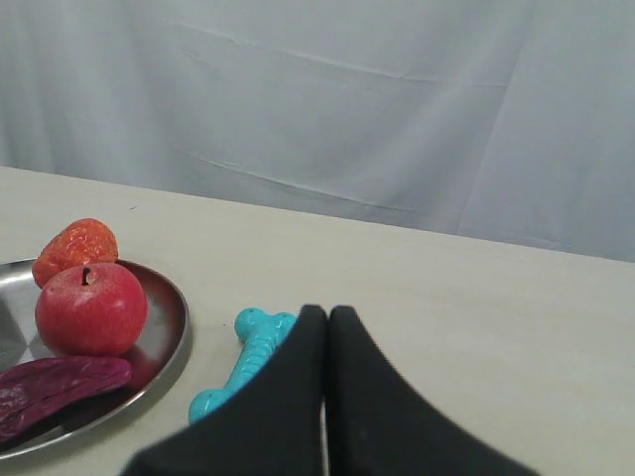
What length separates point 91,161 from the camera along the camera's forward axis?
109.7cm

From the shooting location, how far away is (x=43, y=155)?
1.061m

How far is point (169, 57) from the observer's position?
1.008 metres

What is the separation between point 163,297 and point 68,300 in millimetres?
114

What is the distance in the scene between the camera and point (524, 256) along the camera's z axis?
0.639m

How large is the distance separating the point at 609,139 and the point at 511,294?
0.532 m

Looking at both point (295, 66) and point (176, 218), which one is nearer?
point (176, 218)

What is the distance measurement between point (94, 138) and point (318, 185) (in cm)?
50.1

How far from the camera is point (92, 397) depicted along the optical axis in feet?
1.200

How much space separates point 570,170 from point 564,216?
10.0 cm

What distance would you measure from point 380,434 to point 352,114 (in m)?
0.974

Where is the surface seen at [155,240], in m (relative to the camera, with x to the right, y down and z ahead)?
(-0.198, 0.028, 0.602)

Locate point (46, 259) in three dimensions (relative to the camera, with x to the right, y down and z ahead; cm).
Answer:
(-24.6, 3.8, 45.0)

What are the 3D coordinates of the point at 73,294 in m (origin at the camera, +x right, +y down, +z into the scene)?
(-0.182, 0.057, 0.369)

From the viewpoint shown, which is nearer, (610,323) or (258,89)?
(610,323)

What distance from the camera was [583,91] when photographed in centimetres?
88.9

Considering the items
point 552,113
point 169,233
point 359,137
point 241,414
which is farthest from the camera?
point 359,137

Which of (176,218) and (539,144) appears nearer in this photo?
(176,218)

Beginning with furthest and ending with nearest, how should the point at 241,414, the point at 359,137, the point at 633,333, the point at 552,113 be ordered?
the point at 359,137 > the point at 552,113 > the point at 633,333 > the point at 241,414

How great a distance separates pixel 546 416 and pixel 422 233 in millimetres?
321

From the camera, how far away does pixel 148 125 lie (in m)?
1.087

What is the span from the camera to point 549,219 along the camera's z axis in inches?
39.59

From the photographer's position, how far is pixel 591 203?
3.186ft
